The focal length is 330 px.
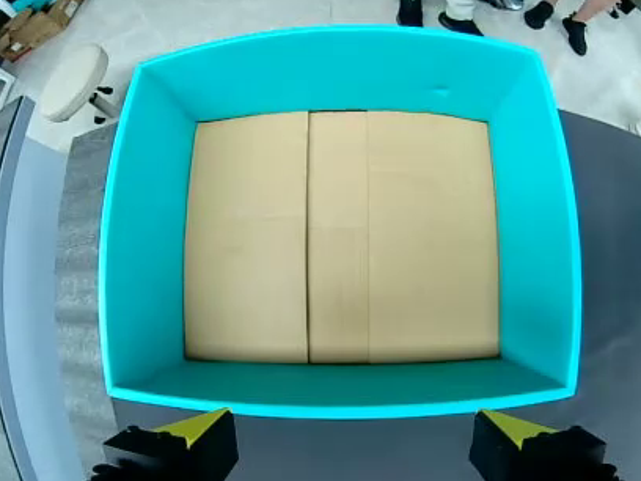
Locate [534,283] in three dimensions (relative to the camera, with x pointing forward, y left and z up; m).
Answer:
(0.249, -0.189, -0.033)

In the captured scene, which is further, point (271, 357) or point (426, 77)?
point (271, 357)

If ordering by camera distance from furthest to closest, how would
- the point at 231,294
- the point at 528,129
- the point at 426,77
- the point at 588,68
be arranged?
1. the point at 588,68
2. the point at 231,294
3. the point at 426,77
4. the point at 528,129

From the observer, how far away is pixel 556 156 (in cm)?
20.9

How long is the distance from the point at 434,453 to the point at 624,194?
44.5 centimetres

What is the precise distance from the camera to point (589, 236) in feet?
1.06

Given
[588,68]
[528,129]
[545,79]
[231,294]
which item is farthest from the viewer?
[588,68]

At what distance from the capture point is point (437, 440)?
0.31 metres

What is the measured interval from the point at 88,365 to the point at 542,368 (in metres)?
0.55

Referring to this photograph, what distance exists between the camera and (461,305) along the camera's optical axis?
32.4 centimetres

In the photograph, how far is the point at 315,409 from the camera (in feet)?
0.64

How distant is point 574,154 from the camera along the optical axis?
0.34 metres

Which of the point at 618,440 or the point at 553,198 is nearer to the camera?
the point at 553,198

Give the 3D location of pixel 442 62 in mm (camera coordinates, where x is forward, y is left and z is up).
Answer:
(263, -106, 170)

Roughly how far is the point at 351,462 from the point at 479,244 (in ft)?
0.94

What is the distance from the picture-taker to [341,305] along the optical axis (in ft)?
1.10

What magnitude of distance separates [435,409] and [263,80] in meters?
0.33

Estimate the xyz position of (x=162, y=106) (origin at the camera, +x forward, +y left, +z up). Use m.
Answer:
(0.304, 0.168, 0.146)

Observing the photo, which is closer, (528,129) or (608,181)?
(528,129)

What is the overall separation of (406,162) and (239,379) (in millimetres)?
278

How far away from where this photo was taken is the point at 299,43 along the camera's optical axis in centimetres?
25.3

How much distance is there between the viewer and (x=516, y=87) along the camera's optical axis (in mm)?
262

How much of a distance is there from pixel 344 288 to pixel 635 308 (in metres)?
0.41
